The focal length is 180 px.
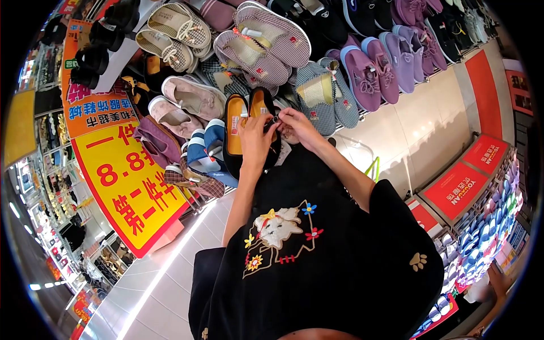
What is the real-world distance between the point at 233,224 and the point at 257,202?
0.09m

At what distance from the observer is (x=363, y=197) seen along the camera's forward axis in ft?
1.27

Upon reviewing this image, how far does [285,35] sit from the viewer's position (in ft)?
1.14

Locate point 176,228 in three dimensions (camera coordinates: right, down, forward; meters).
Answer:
(-0.383, 0.244, 0.587)

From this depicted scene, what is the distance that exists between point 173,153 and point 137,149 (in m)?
0.21

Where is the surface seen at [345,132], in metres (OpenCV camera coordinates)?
(0.640, -0.305, 1.427)

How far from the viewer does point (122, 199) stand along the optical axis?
41.1 cm

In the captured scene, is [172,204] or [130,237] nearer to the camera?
[130,237]

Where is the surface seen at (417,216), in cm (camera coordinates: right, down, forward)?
(133.9, 46.1, 115.0)

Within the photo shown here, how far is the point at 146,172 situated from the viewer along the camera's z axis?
0.58 meters

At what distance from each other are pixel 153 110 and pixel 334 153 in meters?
0.49

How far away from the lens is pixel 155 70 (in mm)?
467

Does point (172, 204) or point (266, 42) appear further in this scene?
point (172, 204)

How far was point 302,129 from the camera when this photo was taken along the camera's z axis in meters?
0.42

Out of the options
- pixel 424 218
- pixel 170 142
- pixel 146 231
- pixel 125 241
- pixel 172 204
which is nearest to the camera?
pixel 125 241

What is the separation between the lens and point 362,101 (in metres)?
0.48

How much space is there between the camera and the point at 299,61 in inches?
15.73

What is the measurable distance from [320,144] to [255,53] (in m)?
0.30

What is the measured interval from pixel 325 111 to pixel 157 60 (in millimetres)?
650

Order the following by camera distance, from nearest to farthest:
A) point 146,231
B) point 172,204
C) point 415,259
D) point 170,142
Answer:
point 415,259, point 146,231, point 170,142, point 172,204

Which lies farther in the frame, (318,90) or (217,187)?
(217,187)

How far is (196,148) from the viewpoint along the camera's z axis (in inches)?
18.85

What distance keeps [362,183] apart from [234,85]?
20.13 inches
